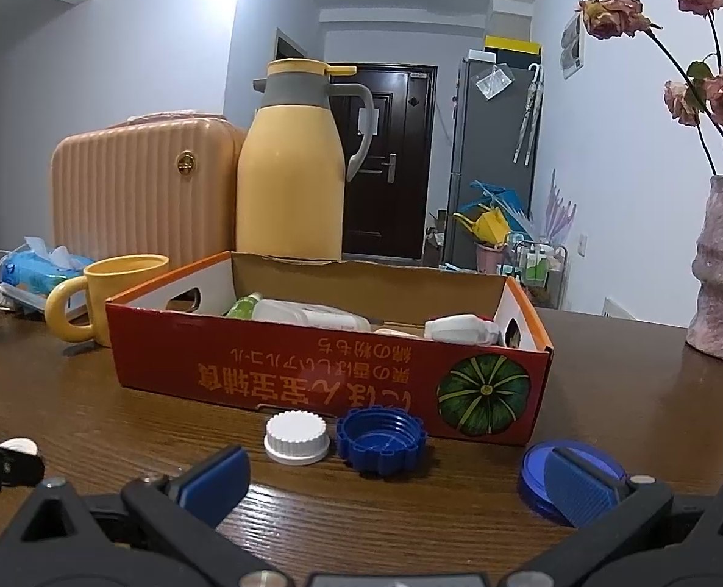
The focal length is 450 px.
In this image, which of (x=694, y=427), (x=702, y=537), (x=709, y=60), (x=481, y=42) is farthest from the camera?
(x=481, y=42)

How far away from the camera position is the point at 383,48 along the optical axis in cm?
427.6

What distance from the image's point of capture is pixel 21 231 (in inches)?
120.66

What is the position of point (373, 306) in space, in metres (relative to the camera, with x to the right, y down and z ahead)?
(0.014, 0.014, 0.507)

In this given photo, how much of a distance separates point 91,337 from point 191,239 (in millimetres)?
187

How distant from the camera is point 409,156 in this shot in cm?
448.2

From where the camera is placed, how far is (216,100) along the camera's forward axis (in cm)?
259.1

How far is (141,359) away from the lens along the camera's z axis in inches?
12.52

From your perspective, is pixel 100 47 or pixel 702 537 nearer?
pixel 702 537

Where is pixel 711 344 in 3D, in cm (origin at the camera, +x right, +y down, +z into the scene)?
(45.7, 5.4, 46.4)

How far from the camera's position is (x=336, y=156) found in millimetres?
543

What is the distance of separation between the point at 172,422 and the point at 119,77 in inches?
129.64

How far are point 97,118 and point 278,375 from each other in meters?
3.367

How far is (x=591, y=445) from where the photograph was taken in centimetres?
28.0

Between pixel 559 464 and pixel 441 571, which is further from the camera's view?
pixel 441 571

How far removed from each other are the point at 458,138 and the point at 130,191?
268.5 cm

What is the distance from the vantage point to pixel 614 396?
1.167ft

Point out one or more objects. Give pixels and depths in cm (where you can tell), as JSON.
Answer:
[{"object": "red box", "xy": [306, 373], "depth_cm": 29.1}, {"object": "flat blue lid", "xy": [541, 468]}]
